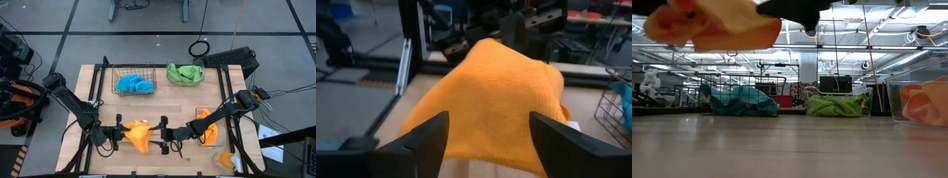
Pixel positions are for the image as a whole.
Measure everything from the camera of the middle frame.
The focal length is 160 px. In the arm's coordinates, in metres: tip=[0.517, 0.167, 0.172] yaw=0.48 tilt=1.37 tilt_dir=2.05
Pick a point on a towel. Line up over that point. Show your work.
Towel: at (488, 94)
Going straight down, the gripper lands at: (488, 134)
Gap right in the image: about -0.001 m
Gap up in the image: about 0.017 m
Image right, in the arm's axes = (cos(yaw), sin(yaw)) = (cos(0.48), sin(0.48)) = (0.887, 0.462)
Image up, in the arm's axes = (-sin(yaw), cos(yaw)) = (-0.462, 0.887)
Move = gap right * image right + gap up * image up = -0.001 * (0.887, 0.462) + 0.017 * (-0.462, 0.887) = (-0.009, 0.015) m
Target = tip + move = (0.517, 0.167) + (-0.009, 0.015) = (0.508, 0.182) m
Distance to move = sqrt((-0.009)^2 + 0.015^2) = 0.017 m
Lined up to begin with (within 0.02 m)? 0.017 < 0.02, so yes
